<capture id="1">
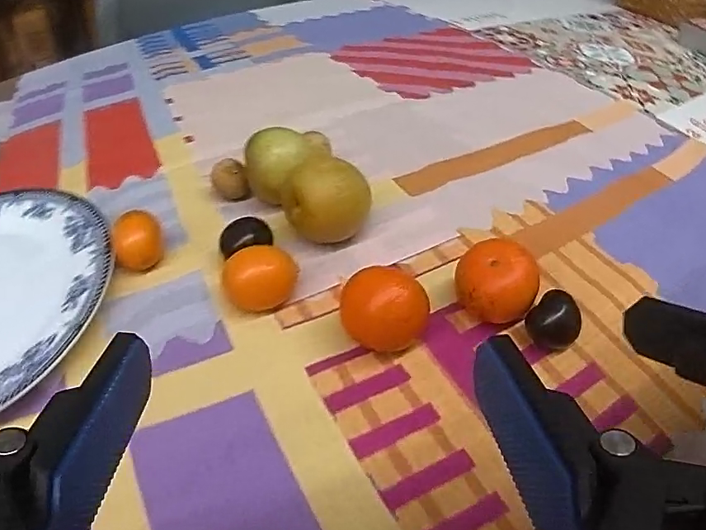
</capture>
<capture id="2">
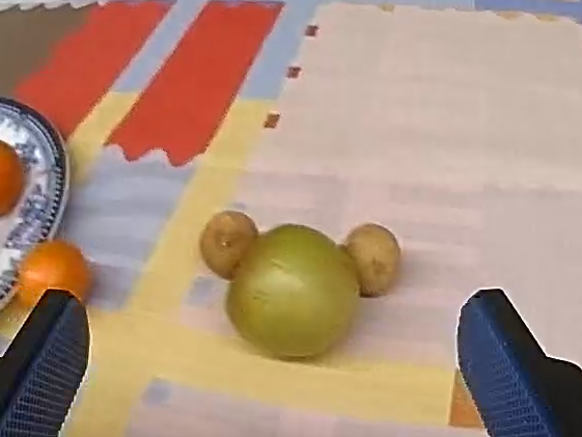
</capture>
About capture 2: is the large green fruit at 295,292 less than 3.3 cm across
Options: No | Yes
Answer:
No
